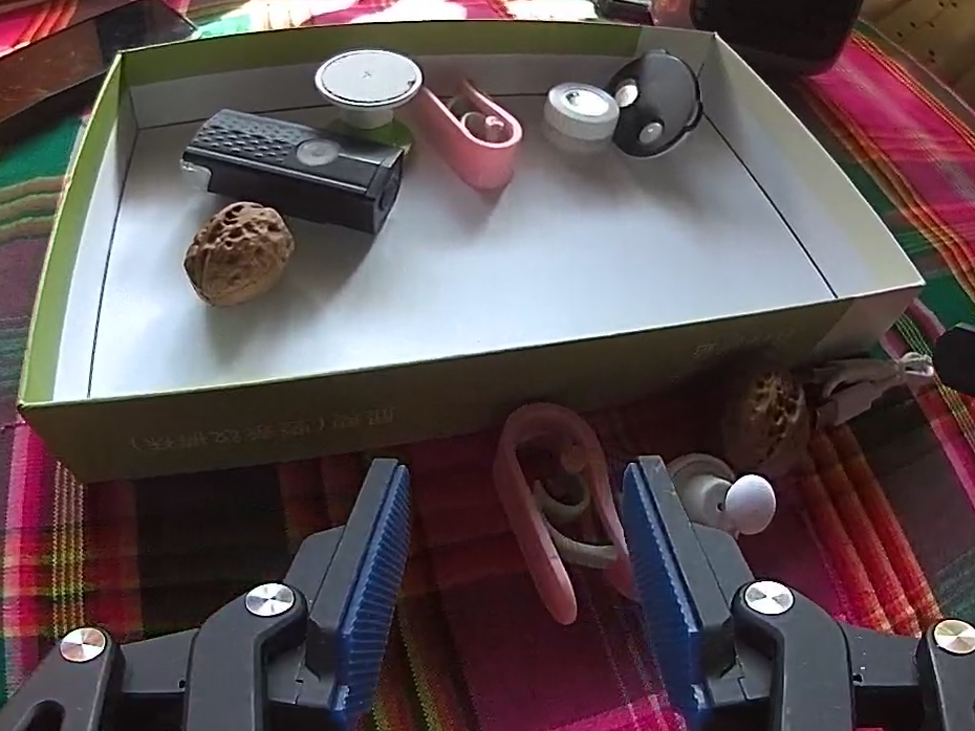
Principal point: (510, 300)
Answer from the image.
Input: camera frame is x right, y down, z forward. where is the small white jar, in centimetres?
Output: (2.3, -6.8, 21.8)
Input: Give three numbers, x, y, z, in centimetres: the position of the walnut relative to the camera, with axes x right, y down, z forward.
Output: (-6.9, -1.5, 15.1)
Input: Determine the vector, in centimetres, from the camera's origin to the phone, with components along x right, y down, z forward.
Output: (-20.7, -9.2, 20.3)
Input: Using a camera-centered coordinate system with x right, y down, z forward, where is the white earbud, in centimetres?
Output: (4.4, 3.8, 12.3)
